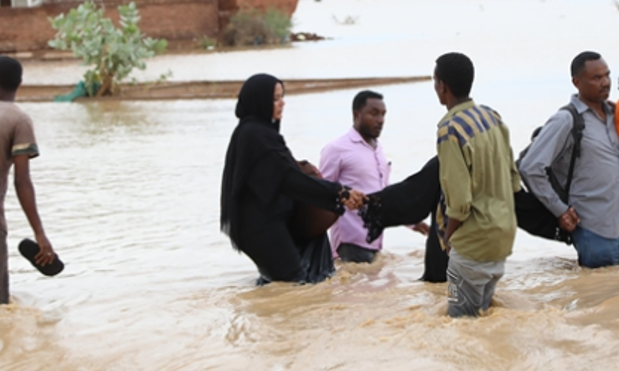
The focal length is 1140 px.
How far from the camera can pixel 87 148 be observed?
15.5 meters

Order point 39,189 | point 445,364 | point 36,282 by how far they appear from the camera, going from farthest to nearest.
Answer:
1. point 39,189
2. point 36,282
3. point 445,364

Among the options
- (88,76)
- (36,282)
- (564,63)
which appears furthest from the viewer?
(564,63)

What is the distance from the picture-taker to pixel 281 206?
6.96m

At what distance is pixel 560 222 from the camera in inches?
265

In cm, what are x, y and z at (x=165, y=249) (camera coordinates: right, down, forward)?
(-113, 50, 901)

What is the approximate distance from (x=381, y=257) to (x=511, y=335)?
2562 millimetres

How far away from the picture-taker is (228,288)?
24.6 feet

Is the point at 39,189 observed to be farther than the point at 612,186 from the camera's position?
Yes

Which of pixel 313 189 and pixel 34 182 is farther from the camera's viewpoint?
pixel 34 182

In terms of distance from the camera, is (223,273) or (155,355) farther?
(223,273)

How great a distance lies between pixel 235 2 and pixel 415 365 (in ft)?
114

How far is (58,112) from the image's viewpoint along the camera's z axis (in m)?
20.7

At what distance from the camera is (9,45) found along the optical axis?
33.1 m

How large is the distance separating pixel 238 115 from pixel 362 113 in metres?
0.82

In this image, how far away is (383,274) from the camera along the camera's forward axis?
768cm

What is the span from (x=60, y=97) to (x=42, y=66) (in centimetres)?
944

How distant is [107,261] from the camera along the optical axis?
8641mm

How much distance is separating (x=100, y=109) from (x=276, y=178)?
572 inches

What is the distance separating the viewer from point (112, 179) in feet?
41.6

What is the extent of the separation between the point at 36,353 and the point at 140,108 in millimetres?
14823

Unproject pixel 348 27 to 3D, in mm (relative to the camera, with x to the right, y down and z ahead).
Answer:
(2094, -8370, 60299)

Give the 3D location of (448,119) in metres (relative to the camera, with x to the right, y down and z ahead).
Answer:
(0.69, -0.32, 5.59)
